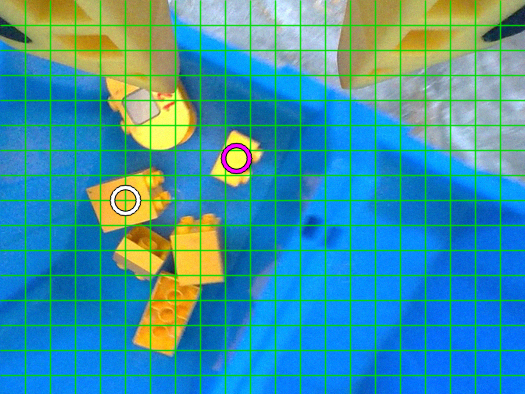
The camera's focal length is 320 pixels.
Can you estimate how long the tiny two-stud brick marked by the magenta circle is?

3.3 cm

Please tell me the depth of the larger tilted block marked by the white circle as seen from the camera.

21.0 cm

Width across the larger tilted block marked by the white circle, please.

3.2 cm

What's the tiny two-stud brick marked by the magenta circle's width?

2.0 cm

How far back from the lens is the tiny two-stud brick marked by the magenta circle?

20.6 cm

